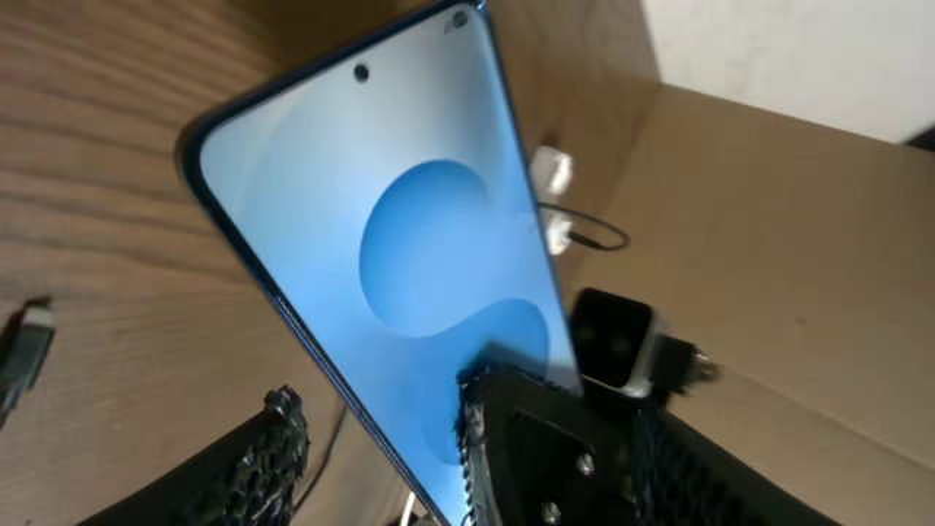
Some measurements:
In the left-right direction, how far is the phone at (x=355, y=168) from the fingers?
Roughly 0.9 inches to the left for the phone at (x=355, y=168).
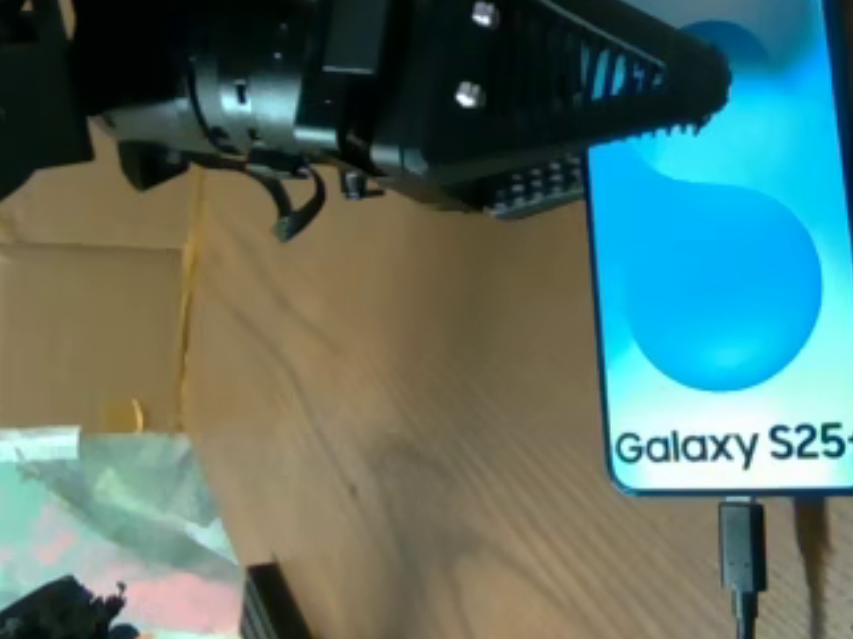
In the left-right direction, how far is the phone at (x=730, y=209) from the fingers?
Roughly 2.5 inches to the right for the phone at (x=730, y=209).
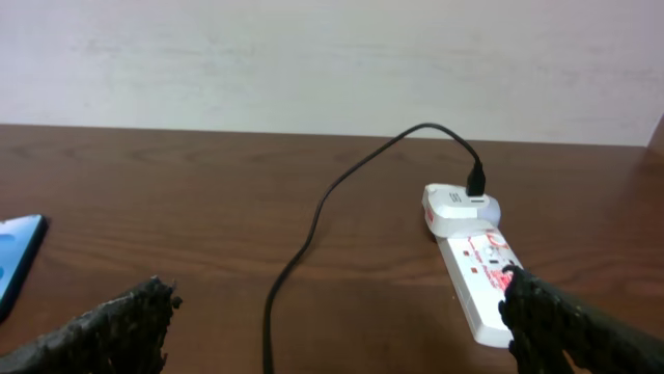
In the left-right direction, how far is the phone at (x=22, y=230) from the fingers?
Roughly 13.0 inches to the left for the phone at (x=22, y=230).
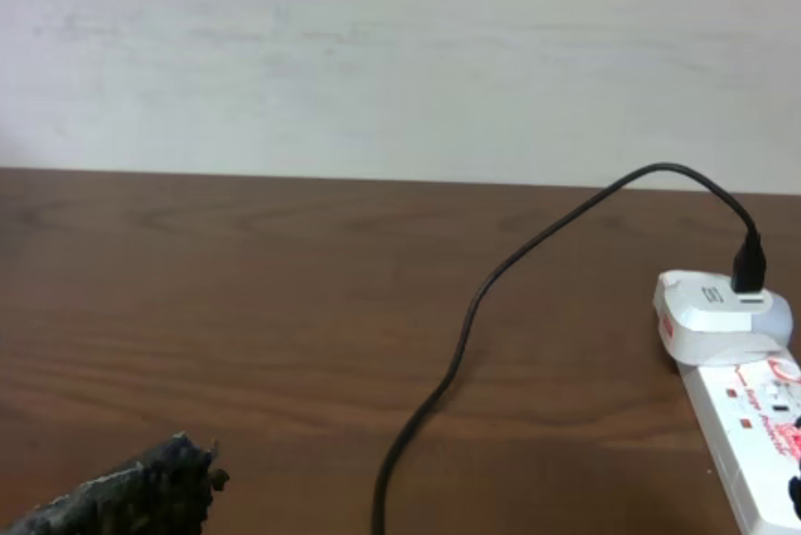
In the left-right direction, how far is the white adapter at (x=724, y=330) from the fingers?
Roughly 5.1 inches to the right for the white adapter at (x=724, y=330).
